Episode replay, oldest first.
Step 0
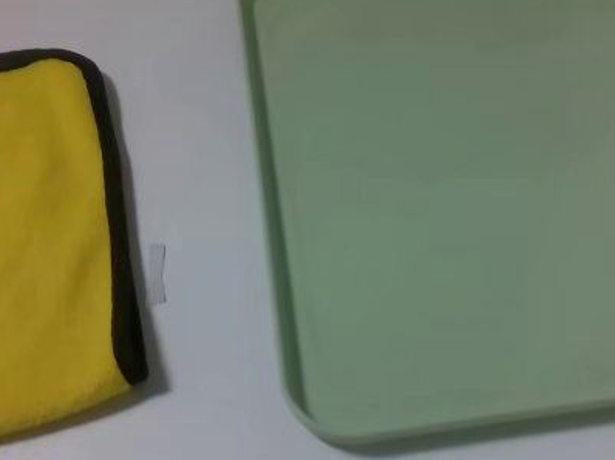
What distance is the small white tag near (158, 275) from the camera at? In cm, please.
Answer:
Maybe 48.4 cm.
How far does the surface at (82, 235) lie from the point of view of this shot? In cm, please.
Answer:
Approximately 49.2 cm.
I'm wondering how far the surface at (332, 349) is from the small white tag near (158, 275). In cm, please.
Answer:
Roughly 10.2 cm in a straight line.
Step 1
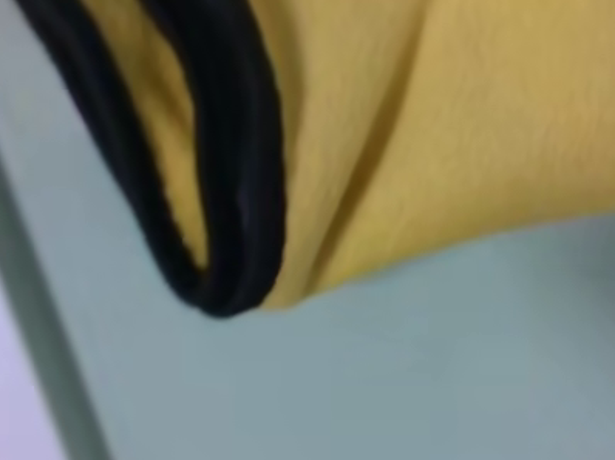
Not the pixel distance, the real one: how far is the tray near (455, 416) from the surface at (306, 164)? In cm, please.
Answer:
~10.8 cm
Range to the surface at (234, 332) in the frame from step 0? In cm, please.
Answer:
Close to 45.7 cm.
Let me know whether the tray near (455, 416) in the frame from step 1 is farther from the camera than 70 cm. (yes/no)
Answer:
No.
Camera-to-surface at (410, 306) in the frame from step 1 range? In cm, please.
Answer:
28.8 cm or so.
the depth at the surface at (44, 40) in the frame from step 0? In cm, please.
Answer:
Maybe 62.0 cm.
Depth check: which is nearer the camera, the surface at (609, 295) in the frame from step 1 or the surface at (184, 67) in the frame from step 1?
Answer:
The surface at (184, 67) in the frame from step 1, by the look of it.
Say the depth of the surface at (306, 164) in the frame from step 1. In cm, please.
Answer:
Estimated at 23.7 cm.
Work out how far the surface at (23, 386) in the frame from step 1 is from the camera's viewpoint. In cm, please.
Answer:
Maybe 29.6 cm.
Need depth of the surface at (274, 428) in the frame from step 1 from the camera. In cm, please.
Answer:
Depth: 29.8 cm.
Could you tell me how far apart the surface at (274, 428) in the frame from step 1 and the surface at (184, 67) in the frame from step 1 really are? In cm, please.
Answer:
Close to 12.2 cm.
